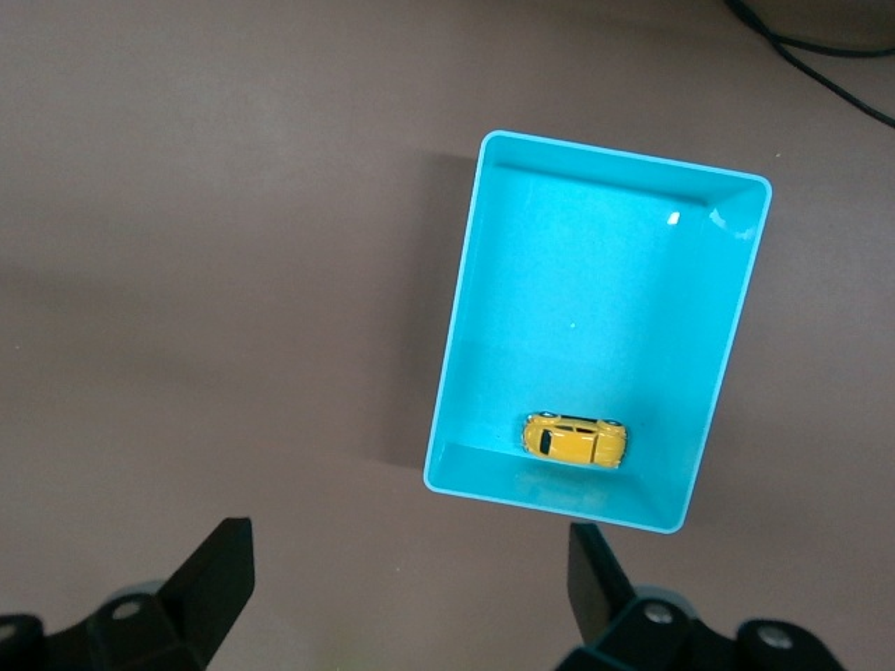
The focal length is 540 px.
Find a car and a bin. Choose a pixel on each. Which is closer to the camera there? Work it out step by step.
Car: pixel (576, 441), depth ≈ 54.0 cm
Bin: pixel (453, 336), depth ≈ 45.5 cm
Comparison: 45.5 < 54.0
Closer: bin
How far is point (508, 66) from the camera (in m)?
0.515
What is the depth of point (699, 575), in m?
0.591
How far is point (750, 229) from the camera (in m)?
0.432
